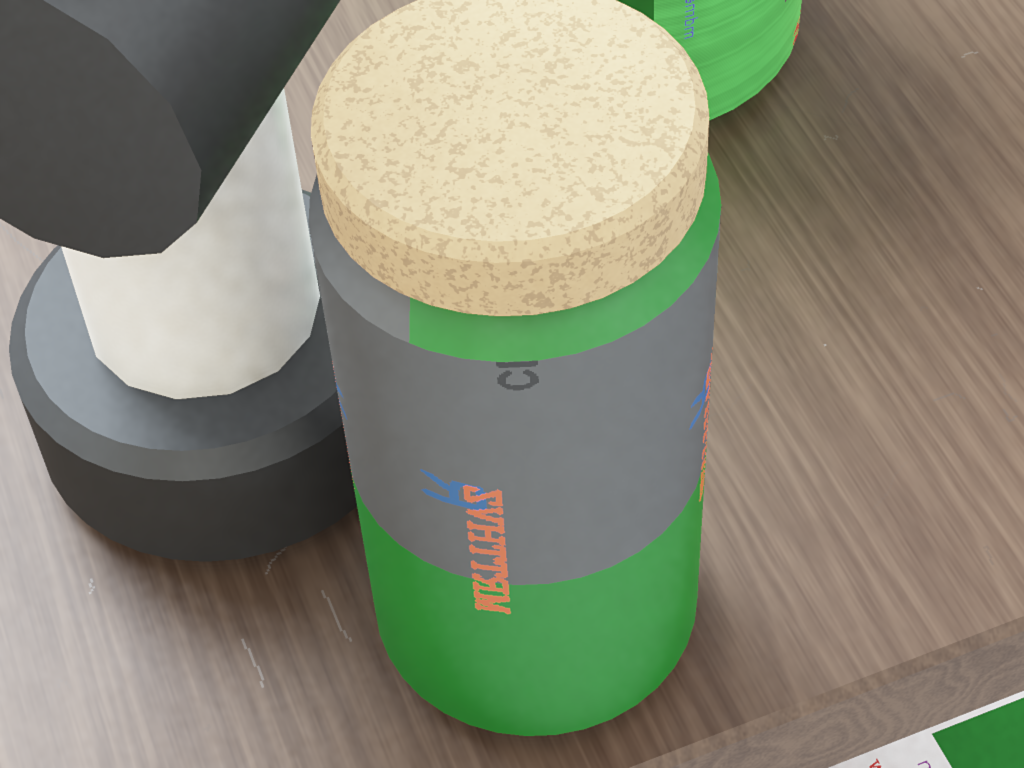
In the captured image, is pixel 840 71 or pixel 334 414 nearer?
pixel 334 414

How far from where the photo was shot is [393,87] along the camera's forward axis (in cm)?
28.9

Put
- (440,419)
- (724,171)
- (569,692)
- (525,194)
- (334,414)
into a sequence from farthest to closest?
(724,171) > (334,414) > (569,692) > (440,419) > (525,194)

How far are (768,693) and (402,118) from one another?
14.7cm

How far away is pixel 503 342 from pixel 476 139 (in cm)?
2.8

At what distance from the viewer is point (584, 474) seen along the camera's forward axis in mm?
306

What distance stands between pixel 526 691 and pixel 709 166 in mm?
104

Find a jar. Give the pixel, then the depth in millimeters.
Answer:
(522, 346), 282 millimeters

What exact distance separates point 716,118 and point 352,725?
0.175 metres

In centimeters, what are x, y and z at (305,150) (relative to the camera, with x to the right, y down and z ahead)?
(-4.8, -5.4, 47.0)

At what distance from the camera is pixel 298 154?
1.540ft

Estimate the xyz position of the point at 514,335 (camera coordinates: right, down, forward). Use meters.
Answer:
(0.000, -0.007, 0.282)

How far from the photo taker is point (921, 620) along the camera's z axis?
38.6 centimetres

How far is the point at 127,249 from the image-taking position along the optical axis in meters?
0.332

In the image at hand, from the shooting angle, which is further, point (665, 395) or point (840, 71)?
point (840, 71)

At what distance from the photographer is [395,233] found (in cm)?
27.3

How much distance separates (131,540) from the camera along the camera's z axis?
0.396m

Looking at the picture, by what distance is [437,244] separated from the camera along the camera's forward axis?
271mm
